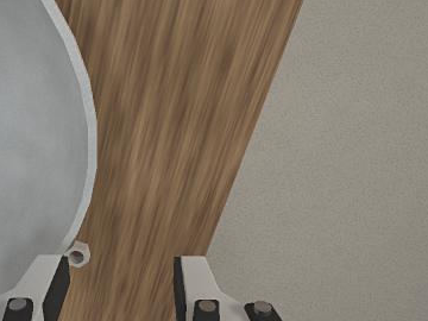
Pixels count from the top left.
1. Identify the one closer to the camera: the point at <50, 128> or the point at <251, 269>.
The point at <50, 128>.
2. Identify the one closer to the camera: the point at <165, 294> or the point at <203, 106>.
The point at <203, 106>.
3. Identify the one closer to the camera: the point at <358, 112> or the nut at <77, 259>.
The nut at <77, 259>.
